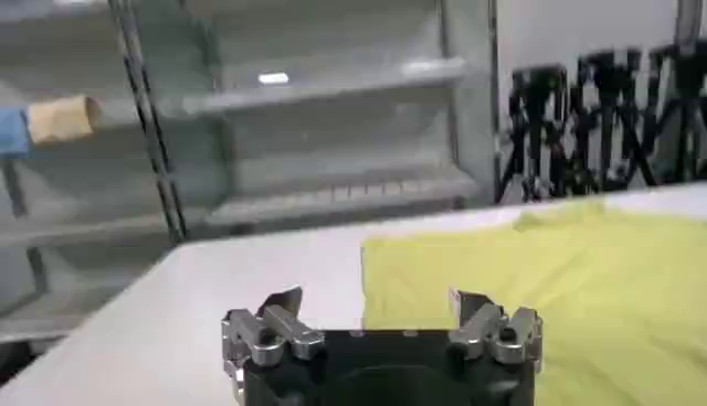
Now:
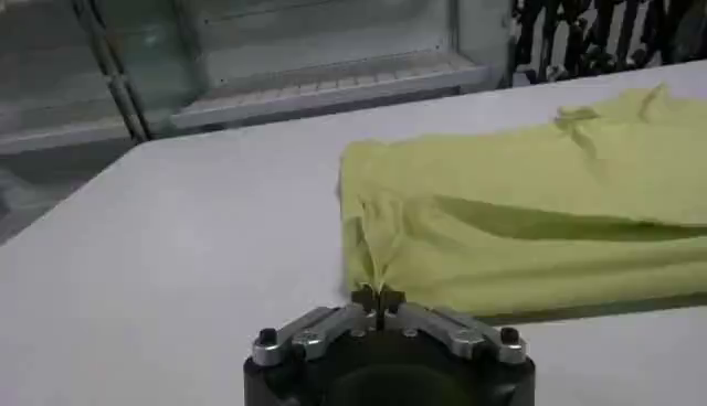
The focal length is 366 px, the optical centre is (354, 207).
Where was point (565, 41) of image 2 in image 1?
[548, 159]
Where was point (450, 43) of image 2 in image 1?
[451, 159]
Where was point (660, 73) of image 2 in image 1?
[611, 200]
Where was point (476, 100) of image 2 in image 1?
[458, 219]
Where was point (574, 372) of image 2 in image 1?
out of view
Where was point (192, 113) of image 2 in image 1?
[225, 213]
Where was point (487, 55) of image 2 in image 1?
[482, 170]
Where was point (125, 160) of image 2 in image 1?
[168, 259]
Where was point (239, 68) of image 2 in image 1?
[266, 174]
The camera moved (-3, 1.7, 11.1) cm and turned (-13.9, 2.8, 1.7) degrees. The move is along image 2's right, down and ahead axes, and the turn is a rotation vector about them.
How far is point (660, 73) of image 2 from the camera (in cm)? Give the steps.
In image 1: (611, 200)
Lens distortion: small
Without the rotation = (611, 200) rotated by (13.9, -2.8, -1.7) degrees = (592, 103)
Parallax in x = 592 - 660 = -68 px
Pixels from centre = 592 - 354 = 238 px
Depth = (focal length * move right - pixels from centre * move ahead) / parallax = (366 * (-3) - 238 * 11.1) / (-68) = (-1098 - 2641.8) / (-68) = -3739.8 / (-68) = 55.0 cm
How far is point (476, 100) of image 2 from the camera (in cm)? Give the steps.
In image 1: (458, 219)
Lens distortion: small
Without the rotation = (458, 219) rotated by (13.9, -2.8, -1.7) degrees = (440, 127)
Parallax in x = 440 - 476 = -36 px
Pixels from centre = 440 - 354 = 86 px
Depth = (focal length * move right - pixels from centre * move ahead) / parallax = (366 * (-3) - 86 * 11.1) / (-36) = (-1098 - 954.6) / (-36) = -2052.6 / (-36) = 57.0 cm
